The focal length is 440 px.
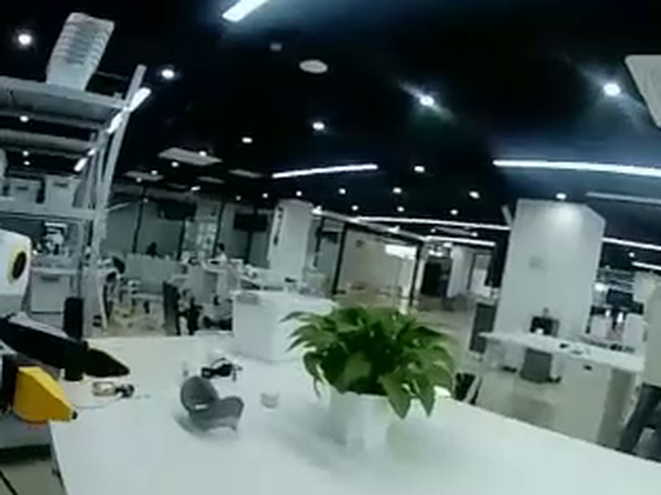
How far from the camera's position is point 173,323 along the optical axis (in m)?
2.27

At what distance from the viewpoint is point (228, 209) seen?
7033 mm

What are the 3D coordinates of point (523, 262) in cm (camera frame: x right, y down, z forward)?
(254.0, 15.5, 549.8)

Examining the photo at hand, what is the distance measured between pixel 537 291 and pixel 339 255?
275.7cm

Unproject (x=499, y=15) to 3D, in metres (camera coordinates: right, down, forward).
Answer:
(0.861, -1.436, 2.274)

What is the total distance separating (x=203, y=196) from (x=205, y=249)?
0.87 metres

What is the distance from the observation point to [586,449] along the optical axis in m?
0.92

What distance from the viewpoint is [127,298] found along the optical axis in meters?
5.64

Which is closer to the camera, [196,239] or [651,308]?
[651,308]

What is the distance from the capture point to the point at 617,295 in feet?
16.58

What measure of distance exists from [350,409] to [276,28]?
2979 millimetres

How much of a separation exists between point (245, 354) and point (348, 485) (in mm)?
1014

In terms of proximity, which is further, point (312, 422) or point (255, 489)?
point (312, 422)

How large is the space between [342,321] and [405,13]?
2.36 metres

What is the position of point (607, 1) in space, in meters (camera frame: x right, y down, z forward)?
(1.251, -1.390, 1.739)

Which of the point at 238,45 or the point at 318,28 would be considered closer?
the point at 318,28

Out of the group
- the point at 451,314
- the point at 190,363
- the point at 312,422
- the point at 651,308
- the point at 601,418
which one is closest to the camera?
the point at 312,422

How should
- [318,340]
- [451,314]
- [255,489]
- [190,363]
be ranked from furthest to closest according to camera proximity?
[451,314] > [190,363] > [318,340] > [255,489]

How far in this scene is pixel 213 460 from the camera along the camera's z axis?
75.7 cm

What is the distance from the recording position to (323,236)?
6455mm

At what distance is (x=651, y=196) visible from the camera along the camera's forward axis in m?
4.33

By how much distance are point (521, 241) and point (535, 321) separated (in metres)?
1.11

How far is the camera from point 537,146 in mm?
3910
